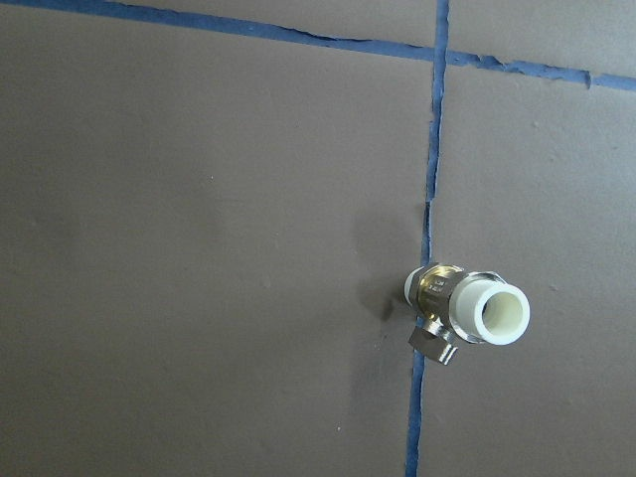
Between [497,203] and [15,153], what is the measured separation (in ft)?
1.075

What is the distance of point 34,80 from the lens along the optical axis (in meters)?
0.282

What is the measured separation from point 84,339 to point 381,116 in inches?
9.72

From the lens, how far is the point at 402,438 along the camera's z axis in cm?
33.9

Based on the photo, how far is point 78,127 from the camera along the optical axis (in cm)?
28.9

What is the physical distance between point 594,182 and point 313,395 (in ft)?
0.896

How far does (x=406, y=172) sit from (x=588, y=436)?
261mm

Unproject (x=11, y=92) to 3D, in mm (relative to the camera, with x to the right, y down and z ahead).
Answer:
(-187, -90, 280)

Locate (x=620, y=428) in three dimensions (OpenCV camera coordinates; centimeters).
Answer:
(24.8, 15.4, 37.7)

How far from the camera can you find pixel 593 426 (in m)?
0.371

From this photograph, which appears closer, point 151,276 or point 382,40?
point 151,276

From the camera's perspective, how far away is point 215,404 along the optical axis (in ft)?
1.021

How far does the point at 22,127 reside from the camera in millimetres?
282

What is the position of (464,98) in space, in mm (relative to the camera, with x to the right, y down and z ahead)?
(107, -105, 340)

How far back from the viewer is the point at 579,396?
368mm

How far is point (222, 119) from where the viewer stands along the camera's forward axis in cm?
30.6

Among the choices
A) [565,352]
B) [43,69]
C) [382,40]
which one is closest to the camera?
[43,69]

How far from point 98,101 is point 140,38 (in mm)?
49

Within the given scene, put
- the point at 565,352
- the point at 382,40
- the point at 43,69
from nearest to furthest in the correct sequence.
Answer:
the point at 43,69
the point at 382,40
the point at 565,352

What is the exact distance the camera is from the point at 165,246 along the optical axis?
0.302 m

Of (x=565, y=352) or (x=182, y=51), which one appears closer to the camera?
(x=182, y=51)

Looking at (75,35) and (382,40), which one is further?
(382,40)

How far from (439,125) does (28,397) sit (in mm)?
329
